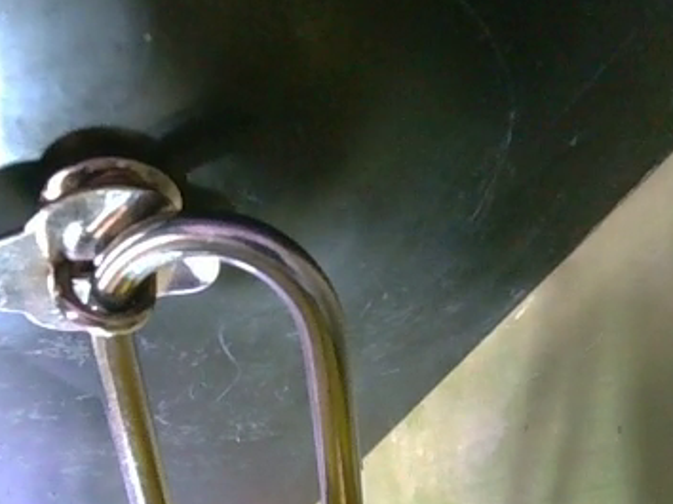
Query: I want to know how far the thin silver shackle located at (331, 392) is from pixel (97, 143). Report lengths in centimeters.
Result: Somewhere around 3.3 centimeters.
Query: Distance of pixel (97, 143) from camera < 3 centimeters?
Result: no
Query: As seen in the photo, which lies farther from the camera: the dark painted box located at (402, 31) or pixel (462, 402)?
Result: Pixel (462, 402), by depth.
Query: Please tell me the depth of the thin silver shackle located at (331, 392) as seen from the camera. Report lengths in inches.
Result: 2.9 inches, roughly.
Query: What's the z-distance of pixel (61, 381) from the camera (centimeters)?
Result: It's 9.6 centimeters away.
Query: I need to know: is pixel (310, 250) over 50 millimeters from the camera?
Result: yes
